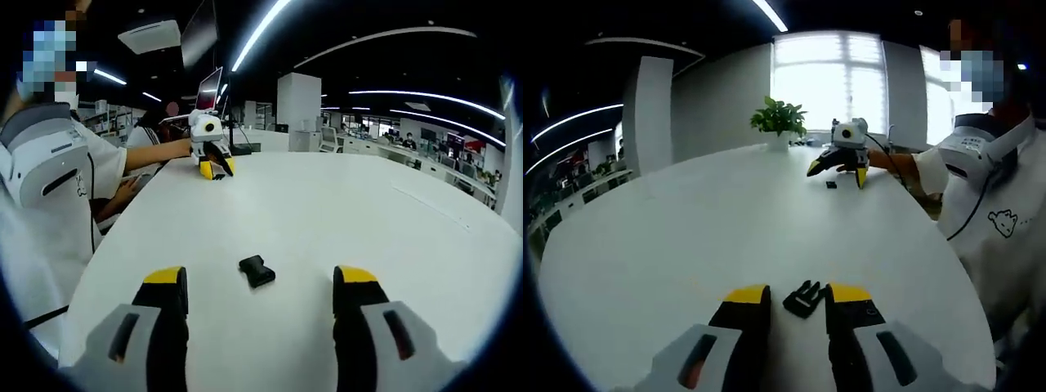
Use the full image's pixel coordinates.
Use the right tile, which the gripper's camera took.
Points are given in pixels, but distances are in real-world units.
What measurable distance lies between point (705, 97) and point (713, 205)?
10.367ft

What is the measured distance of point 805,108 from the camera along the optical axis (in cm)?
226.8

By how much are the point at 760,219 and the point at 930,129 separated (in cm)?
286.0

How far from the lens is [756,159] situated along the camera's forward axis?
2.420ft

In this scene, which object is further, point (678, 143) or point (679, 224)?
point (678, 143)

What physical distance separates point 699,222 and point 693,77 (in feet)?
12.041

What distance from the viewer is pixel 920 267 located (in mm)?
130

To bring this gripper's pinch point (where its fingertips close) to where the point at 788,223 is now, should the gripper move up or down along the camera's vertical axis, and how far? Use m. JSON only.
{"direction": "up", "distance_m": 0.028}

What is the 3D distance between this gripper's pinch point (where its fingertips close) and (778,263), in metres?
0.030

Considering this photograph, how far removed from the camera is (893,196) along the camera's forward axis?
30.6 centimetres

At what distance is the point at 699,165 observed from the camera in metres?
0.683

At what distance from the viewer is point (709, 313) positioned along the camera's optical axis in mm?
96

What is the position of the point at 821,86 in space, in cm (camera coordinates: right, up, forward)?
(41.3, 174.9, 206.1)

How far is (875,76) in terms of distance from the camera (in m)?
1.776

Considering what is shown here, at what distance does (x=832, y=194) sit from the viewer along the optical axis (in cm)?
31.6

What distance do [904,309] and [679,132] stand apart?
11.623 feet

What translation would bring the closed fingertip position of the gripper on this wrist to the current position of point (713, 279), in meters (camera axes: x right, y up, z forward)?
(-0.065, -0.013, 0.004)

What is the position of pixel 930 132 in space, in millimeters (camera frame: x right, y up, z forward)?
(2064, 1099, 1800)

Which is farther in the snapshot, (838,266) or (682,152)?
(682,152)

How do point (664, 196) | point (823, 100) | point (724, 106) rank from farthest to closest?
point (724, 106)
point (823, 100)
point (664, 196)

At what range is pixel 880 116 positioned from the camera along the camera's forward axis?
2017 mm

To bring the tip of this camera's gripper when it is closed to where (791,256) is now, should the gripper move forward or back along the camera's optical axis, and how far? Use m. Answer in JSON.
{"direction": "forward", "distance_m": 0.037}

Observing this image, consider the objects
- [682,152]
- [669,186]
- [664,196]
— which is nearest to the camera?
[664,196]

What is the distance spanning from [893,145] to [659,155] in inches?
136.85

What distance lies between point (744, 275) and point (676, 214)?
189 millimetres

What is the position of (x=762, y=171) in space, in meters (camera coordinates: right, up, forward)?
(-0.086, 0.099, 0.493)

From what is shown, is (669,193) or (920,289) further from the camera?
(669,193)
